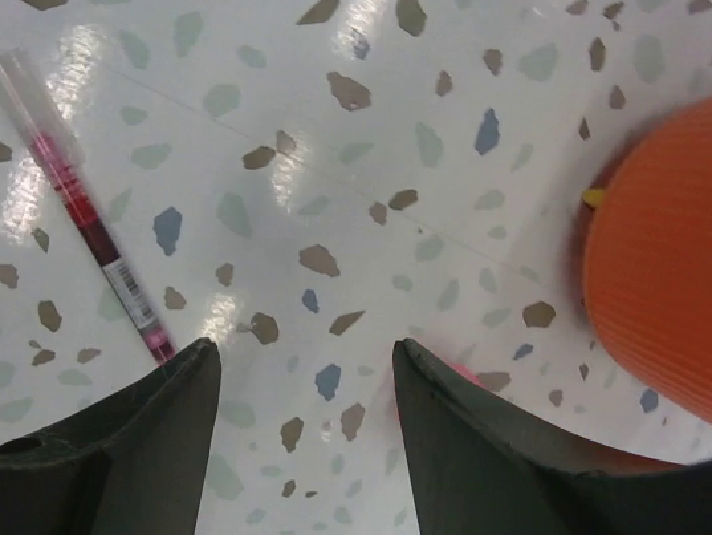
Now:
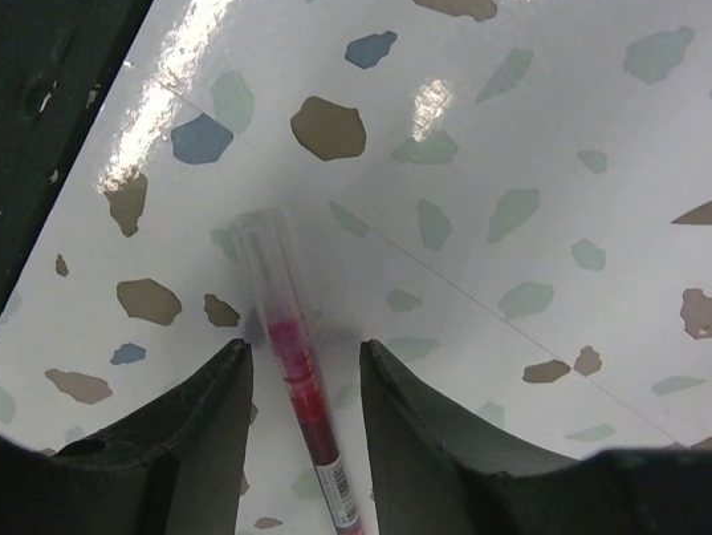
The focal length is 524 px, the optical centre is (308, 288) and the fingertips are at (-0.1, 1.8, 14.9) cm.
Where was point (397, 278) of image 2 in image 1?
[122, 96]
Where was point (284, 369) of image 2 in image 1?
[51, 179]
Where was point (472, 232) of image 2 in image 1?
[165, 52]
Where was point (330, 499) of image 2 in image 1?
[124, 300]
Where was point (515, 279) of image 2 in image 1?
[208, 84]
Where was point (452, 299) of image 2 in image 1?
[169, 108]
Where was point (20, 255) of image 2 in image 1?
out of view
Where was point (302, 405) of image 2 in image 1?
[74, 209]
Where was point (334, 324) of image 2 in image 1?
[87, 140]
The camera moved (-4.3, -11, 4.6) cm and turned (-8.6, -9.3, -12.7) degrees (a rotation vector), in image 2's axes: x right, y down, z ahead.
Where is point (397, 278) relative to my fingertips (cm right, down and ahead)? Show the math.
Same point in image 1: (122, 96)
Lens distortion: small
With the camera's turn undone = (122, 96) rotated by (8.6, 9.3, 12.7) degrees = (259, -18)
Shift in y = -18 - 278 = -296 px
Pixels from centre = -18 - 288 = -306 px
Depth = (focal length · move down - pixels from centre · move ahead) / shift = (524 · (-11) - (-306) · 4.6) / (-296) = (-5764 - (-1407.6)) / (-296) = -4356.4 / (-296) = 14.7 cm
Right of the camera = (x - centre x) · depth / focal length = (397 - 308) · 14.7 / 524 = 2.5 cm
Down from the camera = (y - centre y) · depth / focal length = (278 - 288) · 14.7 / 524 = -0.3 cm
Offset = (right, down, depth) - fingertips = (2.5, -0.3, 14.7) - (-0.1, 1.8, 14.9) = (2.6, -2.1, -0.2) cm
Between the fingers? maybe
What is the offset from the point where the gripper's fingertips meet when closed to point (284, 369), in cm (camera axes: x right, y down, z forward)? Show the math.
Same point in image 1: (51, 179)
Lens distortion: small
With the camera's turn undone = (51, 179) rotated by (8.6, 9.3, 12.7) degrees = (177, 58)
Shift in y = 58 - 369 = -311 px
Pixels from centre = 58 - 288 = -230 px
Depth = (focal length · move down - pixels from centre · move ahead) / shift = (524 · (-11) - (-230) · 4.6) / (-311) = (-5764 - (-1058)) / (-311) = -4706 / (-311) = 15.1 cm
Right of the camera = (x - centre x) · depth / focal length = (284 - 308) · 15.1 / 524 = -0.7 cm
Down from the camera = (y - centre y) · depth / focal length = (369 - 288) · 15.1 / 524 = 2.3 cm
Offset = (right, down, depth) - fingertips = (-0.7, 2.3, 15.1) - (-0.1, 1.8, 14.9) = (-0.6, 0.5, 0.2) cm
Between the fingers? yes
